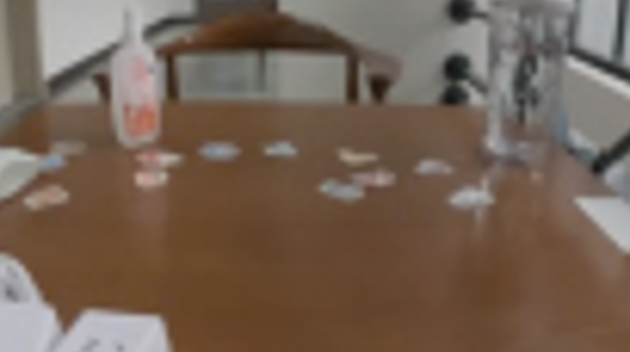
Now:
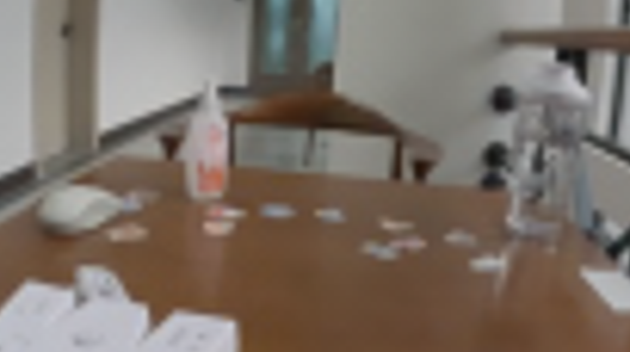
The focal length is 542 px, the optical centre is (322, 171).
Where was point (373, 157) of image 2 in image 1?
[327, 77]
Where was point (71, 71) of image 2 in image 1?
[11, 19]
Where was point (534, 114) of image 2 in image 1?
[509, 22]
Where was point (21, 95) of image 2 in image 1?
out of view
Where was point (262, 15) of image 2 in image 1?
out of view
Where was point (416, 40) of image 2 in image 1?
out of view
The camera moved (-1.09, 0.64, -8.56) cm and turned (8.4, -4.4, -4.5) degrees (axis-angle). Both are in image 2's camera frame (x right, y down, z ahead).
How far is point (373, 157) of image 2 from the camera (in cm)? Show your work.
In image 1: (327, 77)
Lens distortion: small
Corrected for the turn = (327, 77) rotated by (-8.4, 4.4, 4.5) degrees = (373, 159)
Parallax in y = 159 − 157 = 2 px, too small to triangulate
Estimated depth ≈ 183.7 cm
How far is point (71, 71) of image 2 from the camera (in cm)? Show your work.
In image 1: (11, 19)
Lens distortion: too large to triangulate
Estimated depth ≈ 360.0 cm
